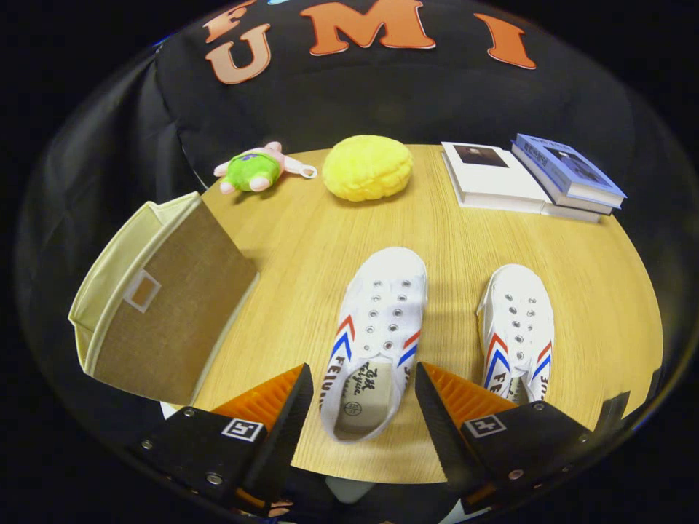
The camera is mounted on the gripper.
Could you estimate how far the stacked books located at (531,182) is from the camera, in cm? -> 34.2 centimeters
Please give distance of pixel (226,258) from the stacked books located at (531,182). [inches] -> 21.2 inches
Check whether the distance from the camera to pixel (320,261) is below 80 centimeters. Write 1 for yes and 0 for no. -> 1
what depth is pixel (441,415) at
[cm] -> 7.7 centimeters
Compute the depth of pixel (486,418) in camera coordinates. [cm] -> 6.0 centimeters
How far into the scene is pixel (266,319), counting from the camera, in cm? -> 29.9 centimeters
